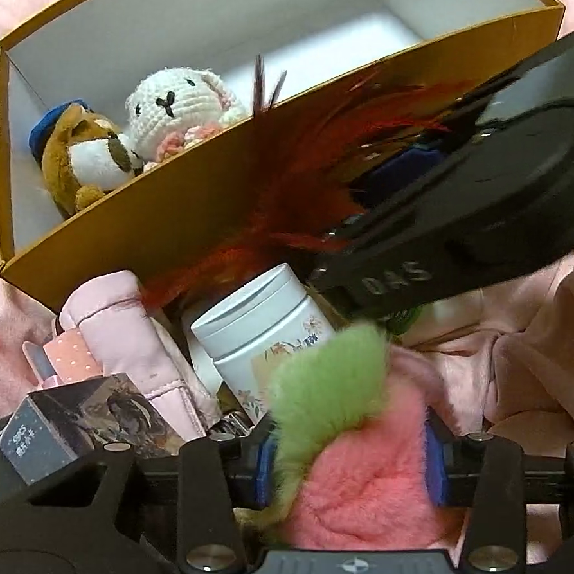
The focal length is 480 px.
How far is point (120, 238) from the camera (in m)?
0.195
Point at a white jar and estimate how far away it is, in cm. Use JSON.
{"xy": [271, 319], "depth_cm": 16.7}
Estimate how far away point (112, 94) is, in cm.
32.9
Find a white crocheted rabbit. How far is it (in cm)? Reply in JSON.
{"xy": [175, 108], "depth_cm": 23.9}
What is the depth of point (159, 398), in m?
0.169
